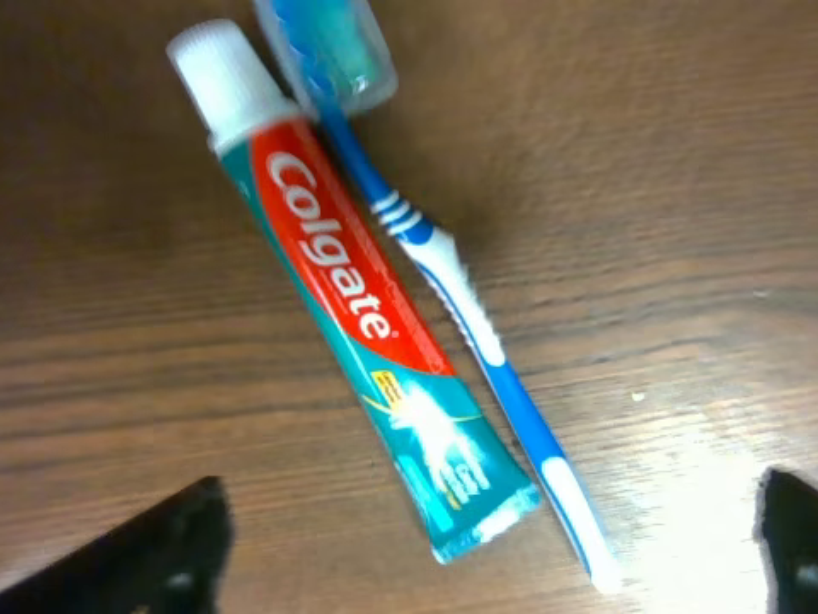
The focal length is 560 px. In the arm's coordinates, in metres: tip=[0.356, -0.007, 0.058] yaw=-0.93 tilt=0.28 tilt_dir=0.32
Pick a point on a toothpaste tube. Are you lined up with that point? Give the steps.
Toothpaste tube: at (471, 486)
Going straight down, the gripper lands at: (458, 408)
Gap right in the picture ≈ 0.003 m
Gap up in the picture ≈ -0.022 m
Picture right, in the arm's axes = (cos(yaw), sin(yaw)) = (cos(-0.93), sin(-0.93)) = (0.598, -0.802)
Picture up, in the arm's axes = (-sin(yaw), cos(yaw)) = (0.802, 0.598)
Move = gap right × picture right + gap up × picture up = 0.003 × (0.598, -0.802) + (-0.022) × (0.802, 0.598) = (-0.016, -0.016) m
Goal = tip + move = (0.356, -0.007) + (-0.016, -0.016) = (0.340, -0.023) m
Distance to move = √((-0.016)² + (-0.016)²) = 0.023 m
Lined up (within 0.02 m)? 0.023 ≥ 0.02, so no
